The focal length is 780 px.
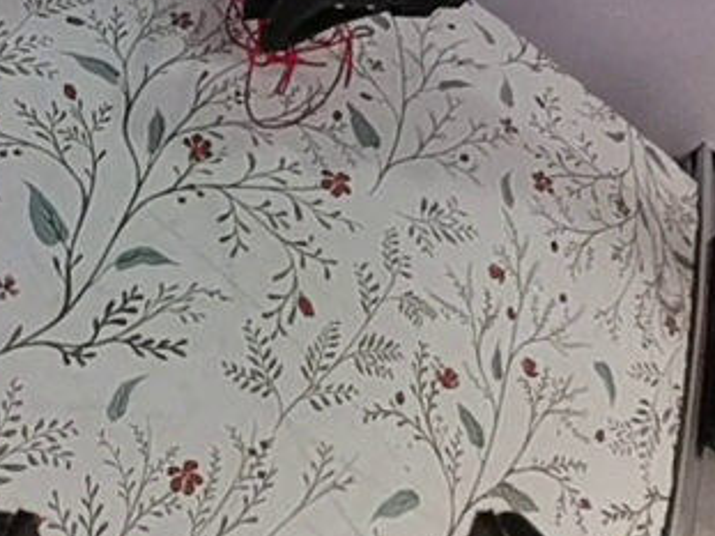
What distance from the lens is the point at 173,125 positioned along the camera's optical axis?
0.372 m

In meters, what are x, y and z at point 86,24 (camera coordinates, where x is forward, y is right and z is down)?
(0.376, -0.140, -0.126)

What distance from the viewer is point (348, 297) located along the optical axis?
0.373 metres

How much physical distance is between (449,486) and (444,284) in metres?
0.110

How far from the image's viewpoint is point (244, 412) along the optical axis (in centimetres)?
31.6

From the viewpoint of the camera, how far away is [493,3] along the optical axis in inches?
25.44

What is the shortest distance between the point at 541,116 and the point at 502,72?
4.2 cm

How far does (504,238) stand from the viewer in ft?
1.488

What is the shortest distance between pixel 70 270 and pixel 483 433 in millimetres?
206

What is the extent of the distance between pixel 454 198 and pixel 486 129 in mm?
76

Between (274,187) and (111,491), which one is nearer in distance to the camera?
(111,491)

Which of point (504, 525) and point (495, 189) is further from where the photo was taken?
point (495, 189)

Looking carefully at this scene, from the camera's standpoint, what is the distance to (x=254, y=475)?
0.304 metres

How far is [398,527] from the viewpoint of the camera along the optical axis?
0.324 metres

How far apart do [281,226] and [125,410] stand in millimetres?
124

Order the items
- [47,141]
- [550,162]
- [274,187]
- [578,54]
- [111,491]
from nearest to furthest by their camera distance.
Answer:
[111,491], [47,141], [274,187], [550,162], [578,54]

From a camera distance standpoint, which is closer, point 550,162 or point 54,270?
point 54,270

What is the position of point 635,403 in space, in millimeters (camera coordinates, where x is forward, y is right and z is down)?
(440, 163, 82)

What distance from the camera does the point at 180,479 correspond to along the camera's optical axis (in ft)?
0.942

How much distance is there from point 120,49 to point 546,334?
0.276m

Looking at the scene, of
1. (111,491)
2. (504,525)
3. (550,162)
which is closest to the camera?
(504,525)

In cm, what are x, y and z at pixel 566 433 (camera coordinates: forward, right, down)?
(39.9, 11.0, 8.8)

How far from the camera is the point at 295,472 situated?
1.030 feet
